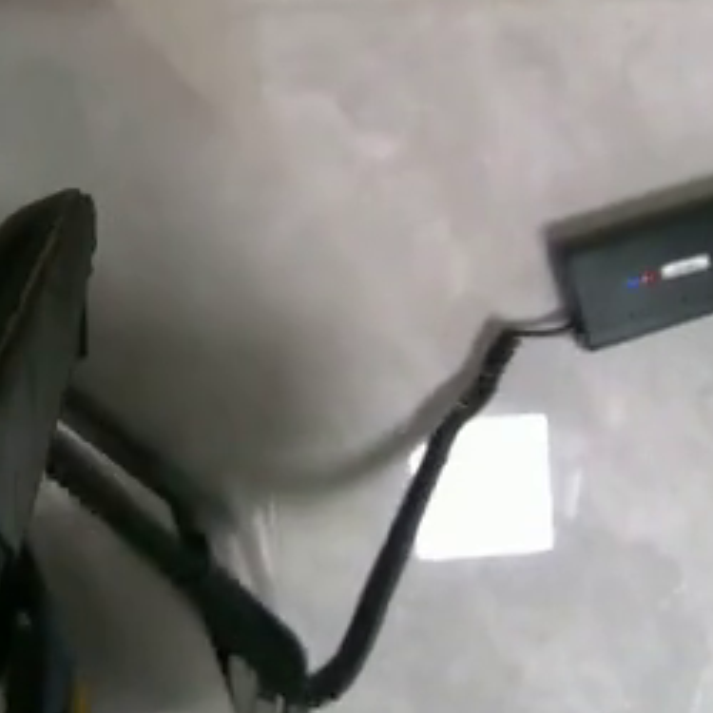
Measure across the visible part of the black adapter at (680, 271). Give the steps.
Physical span ~ 9.8 cm
Edge pixels: (664, 207), (692, 317)
Apparent span = sqrt((692 - 664)**2 + (317 - 207)**2) = 114 px
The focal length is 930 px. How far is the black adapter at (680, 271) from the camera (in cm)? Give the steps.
Depth = focal length * physical span / apparent span = 930 * 9.8 / 114 = 79.9 cm
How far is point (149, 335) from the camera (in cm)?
81.9
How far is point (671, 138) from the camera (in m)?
0.825
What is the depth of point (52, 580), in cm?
57.4
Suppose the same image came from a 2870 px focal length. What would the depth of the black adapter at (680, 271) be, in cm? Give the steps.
Depth = focal length * physical span / apparent span = 2870 * 9.8 / 114 = 246.7 cm
